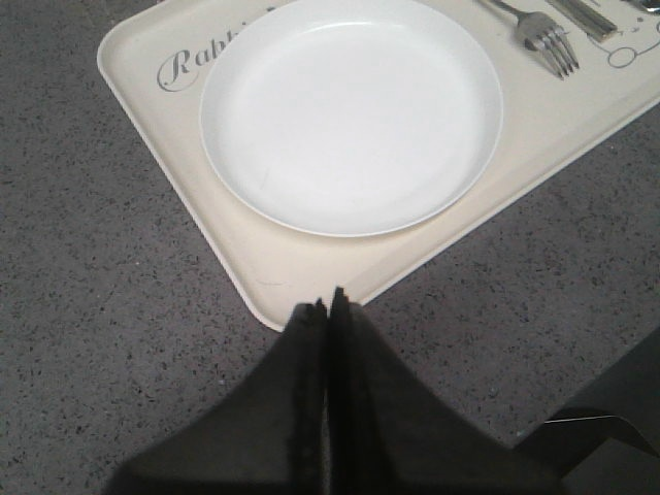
the spot at pixel (479, 316) observed depth (cm)	26.8
closer one (the spot at pixel (559, 129), the spot at pixel (385, 462))	spot at pixel (385, 462)
the spot at pixel (293, 296) or the spot at pixel (194, 51) in front	spot at pixel (293, 296)
